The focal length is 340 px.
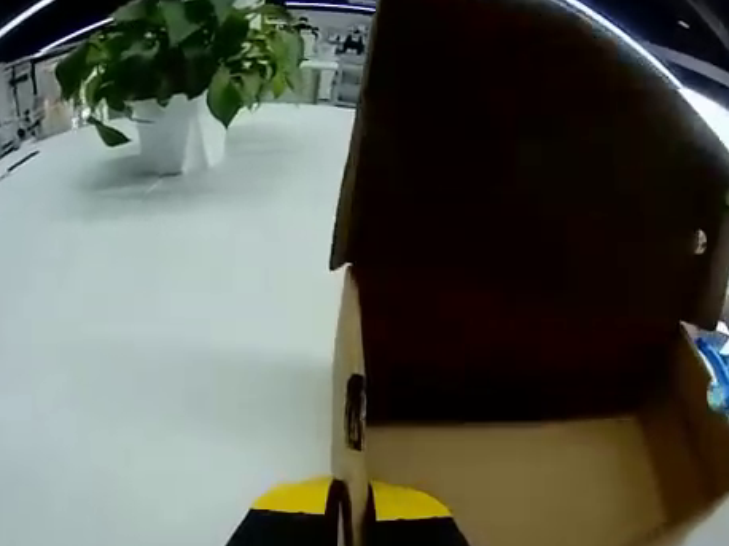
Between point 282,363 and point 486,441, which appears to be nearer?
point 486,441

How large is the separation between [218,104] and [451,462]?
39.3cm

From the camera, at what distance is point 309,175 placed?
0.458 m

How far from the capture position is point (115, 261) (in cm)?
26.7

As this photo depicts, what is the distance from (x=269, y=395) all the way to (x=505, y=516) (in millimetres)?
162

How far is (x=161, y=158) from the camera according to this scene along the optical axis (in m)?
0.407

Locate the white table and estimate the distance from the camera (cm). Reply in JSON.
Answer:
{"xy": [67, 341], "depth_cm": 18.7}

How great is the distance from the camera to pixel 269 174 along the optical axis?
44.8 cm

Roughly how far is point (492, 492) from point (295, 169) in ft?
1.500

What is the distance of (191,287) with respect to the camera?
0.256m

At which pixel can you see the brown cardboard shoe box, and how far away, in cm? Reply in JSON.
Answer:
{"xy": [543, 484], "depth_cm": 15.5}

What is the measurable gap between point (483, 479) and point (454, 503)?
0.081 ft

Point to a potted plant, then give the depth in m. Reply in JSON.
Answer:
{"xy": [187, 64], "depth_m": 0.296}

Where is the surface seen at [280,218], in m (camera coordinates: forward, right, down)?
(0.356, -0.090, -0.060)

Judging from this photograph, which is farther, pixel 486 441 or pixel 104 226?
pixel 104 226

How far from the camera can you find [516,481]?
0.158m

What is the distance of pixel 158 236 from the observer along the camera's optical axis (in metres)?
0.305

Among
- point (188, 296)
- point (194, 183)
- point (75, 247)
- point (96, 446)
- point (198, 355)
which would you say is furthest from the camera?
point (194, 183)

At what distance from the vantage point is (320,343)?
0.763 feet

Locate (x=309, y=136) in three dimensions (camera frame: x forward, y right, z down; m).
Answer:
(0.617, -0.104, -0.272)
